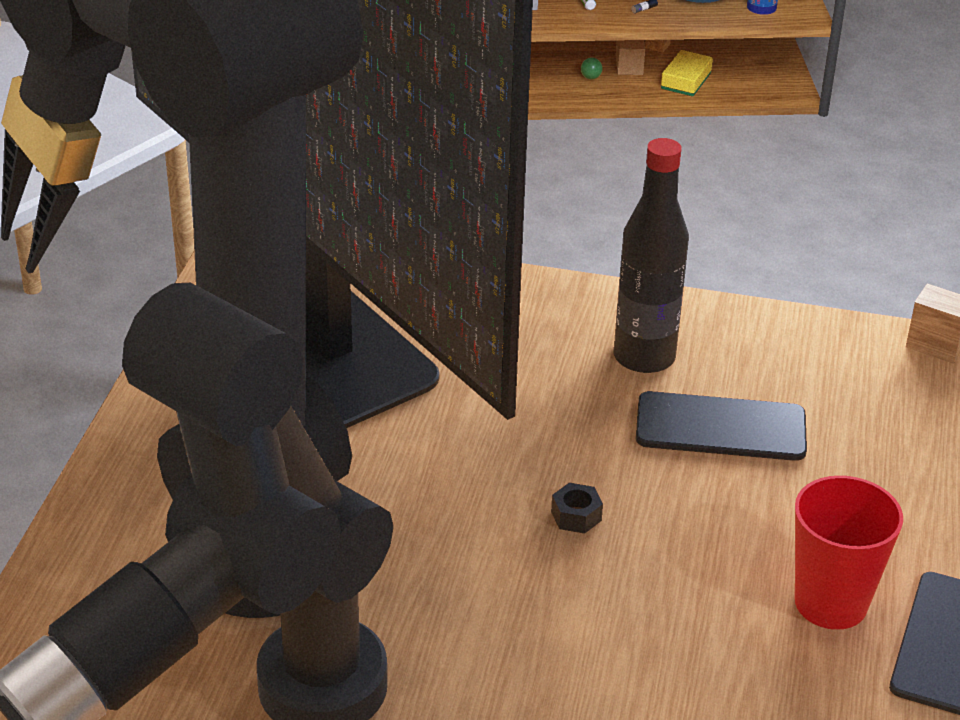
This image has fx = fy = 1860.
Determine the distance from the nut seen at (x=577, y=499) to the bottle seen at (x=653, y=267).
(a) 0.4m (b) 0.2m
(b)
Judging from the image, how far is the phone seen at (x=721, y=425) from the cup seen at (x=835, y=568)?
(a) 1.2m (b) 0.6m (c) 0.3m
(c)
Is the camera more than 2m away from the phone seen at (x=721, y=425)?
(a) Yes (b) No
(b)
